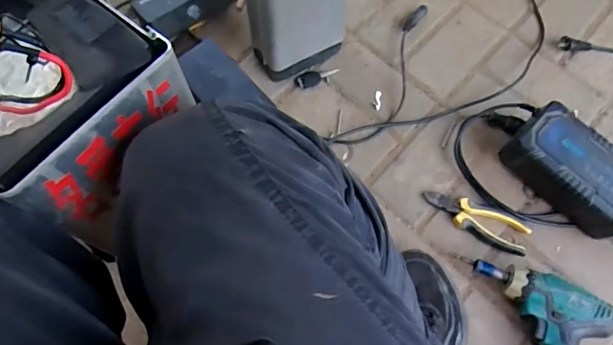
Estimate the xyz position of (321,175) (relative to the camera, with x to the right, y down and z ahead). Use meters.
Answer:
(0.009, 0.002, 0.266)

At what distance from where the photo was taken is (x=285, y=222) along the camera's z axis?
230 mm

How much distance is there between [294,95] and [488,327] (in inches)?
17.60

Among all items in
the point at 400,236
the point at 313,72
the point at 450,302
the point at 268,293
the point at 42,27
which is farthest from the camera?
the point at 313,72

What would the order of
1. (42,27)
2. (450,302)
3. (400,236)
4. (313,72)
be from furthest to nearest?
(313,72) → (400,236) → (450,302) → (42,27)

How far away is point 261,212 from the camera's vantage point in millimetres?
226

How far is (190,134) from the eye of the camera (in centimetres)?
24.0

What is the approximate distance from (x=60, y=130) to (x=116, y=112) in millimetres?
32

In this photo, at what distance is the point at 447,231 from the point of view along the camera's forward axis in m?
0.639

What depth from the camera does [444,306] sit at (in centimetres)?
54.6

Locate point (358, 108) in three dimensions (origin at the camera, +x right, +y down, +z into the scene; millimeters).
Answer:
(84, -104, 705)

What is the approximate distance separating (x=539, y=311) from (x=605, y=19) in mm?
546

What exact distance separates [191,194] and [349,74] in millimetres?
545

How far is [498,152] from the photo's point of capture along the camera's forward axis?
673mm

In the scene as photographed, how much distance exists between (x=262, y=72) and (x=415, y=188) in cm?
31.2

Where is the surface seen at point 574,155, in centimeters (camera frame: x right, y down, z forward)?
(36.7, -2.3, 59.5)

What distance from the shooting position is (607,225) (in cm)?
59.2

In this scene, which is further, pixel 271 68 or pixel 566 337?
pixel 271 68

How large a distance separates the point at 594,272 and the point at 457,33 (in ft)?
1.435

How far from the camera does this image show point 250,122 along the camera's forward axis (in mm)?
254

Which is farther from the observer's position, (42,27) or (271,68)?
(271,68)

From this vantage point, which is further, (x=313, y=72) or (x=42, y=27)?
(x=313, y=72)

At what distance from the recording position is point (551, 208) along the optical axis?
0.652 metres
